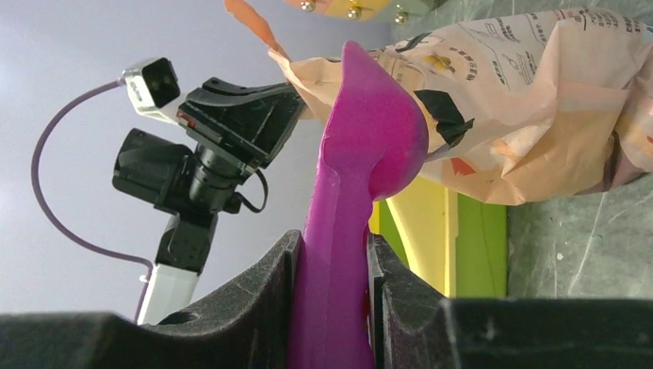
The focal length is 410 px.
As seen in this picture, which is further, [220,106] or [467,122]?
[220,106]

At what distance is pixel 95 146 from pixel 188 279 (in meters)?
0.563

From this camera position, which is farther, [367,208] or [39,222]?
[39,222]

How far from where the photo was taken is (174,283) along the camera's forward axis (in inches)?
19.45

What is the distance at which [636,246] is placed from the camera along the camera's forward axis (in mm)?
271

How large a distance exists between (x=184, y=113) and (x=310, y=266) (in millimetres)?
317

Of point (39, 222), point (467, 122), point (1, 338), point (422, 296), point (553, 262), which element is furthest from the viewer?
point (39, 222)

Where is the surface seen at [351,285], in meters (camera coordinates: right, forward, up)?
(0.008, 0.120, -0.030)

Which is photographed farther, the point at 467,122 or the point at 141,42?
the point at 141,42

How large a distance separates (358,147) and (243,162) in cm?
26.0

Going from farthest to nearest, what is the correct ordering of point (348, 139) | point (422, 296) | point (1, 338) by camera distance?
point (348, 139) > point (422, 296) > point (1, 338)

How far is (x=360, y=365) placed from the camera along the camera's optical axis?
0.105m

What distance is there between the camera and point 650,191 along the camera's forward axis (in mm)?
262

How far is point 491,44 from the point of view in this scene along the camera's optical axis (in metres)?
0.232

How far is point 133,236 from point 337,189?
2.937ft

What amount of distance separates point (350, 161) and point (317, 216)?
0.105 feet

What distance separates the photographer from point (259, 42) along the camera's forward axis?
0.928 m

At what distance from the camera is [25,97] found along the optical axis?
887mm

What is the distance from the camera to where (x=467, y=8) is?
55.1 centimetres

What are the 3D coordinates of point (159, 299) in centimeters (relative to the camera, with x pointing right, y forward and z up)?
(-19.6, 49.3, -13.6)

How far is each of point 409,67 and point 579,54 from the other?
9.7cm

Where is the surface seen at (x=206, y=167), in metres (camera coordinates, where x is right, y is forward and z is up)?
(-0.126, 0.442, 0.018)

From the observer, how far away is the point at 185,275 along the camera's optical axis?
1.629ft
